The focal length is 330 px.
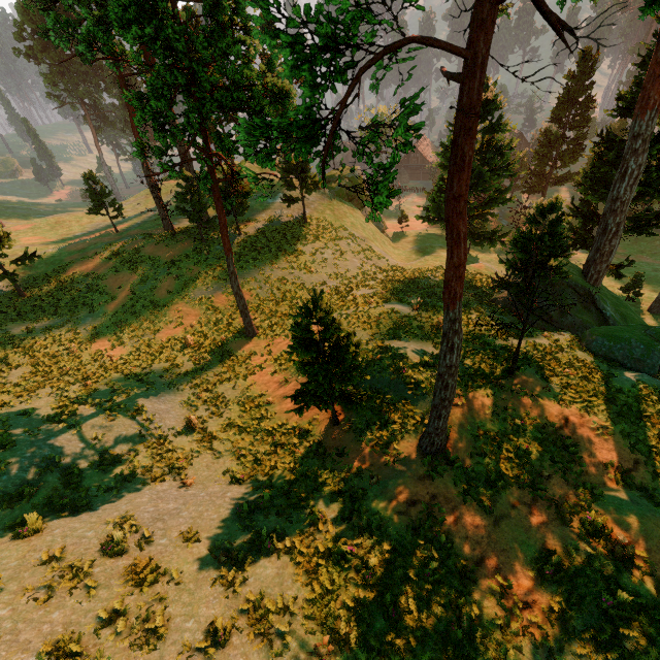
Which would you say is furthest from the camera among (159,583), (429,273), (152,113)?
(429,273)

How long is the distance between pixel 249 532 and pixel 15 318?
27464 mm

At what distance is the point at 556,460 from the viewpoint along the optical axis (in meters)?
10.9

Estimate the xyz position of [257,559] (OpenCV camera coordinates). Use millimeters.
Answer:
(-1912, 6035, 8680)

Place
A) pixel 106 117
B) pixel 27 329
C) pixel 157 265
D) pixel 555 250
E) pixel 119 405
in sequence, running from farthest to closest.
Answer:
1. pixel 106 117
2. pixel 157 265
3. pixel 27 329
4. pixel 555 250
5. pixel 119 405

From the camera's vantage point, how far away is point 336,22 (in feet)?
16.7

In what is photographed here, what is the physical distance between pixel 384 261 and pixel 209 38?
26.7 m

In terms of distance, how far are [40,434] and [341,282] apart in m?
22.1

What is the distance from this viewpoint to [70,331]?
24.0 m

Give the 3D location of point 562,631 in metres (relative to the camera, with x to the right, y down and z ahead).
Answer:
(5.26, 6.82, 7.46)

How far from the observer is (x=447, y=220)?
6.82 metres

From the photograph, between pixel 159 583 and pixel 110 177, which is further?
pixel 110 177

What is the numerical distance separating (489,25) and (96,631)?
1302 cm

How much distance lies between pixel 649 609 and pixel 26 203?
95.0 metres

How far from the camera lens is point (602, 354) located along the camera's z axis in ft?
57.3

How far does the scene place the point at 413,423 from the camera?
41.1 ft

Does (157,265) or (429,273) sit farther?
(429,273)

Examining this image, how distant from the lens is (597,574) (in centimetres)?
805

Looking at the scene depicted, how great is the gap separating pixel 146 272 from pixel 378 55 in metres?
27.8

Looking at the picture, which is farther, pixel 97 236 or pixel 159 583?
pixel 97 236

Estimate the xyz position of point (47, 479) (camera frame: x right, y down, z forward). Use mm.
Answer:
(-9802, 5179, 11469)

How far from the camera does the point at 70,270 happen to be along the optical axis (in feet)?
98.0

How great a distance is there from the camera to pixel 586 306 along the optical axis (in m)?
23.3
